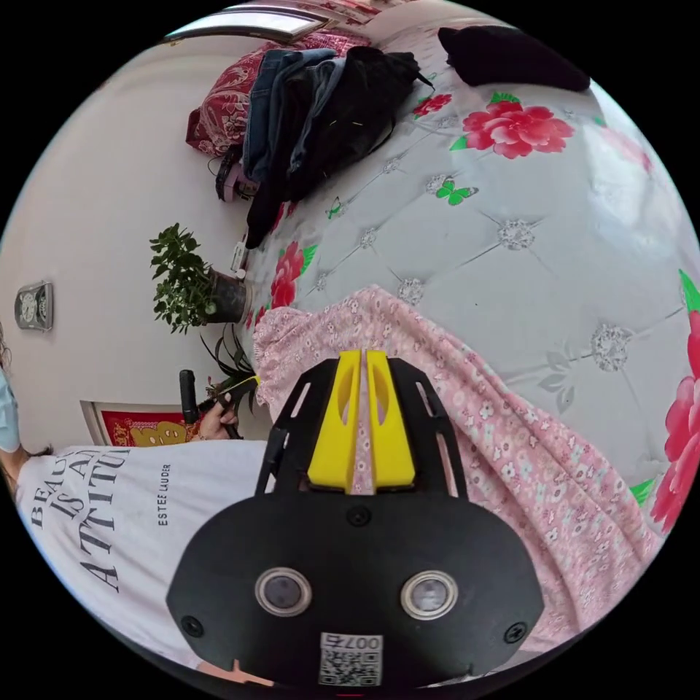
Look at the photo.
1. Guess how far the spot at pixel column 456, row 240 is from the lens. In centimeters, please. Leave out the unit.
15.4
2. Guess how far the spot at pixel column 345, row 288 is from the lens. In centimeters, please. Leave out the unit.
26.8
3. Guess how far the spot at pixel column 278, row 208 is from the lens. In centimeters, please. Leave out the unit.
55.2
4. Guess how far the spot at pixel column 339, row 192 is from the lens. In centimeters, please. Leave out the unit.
30.5
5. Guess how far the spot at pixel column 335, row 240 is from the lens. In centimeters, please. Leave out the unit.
29.7
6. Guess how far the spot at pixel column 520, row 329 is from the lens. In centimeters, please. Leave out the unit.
11.6
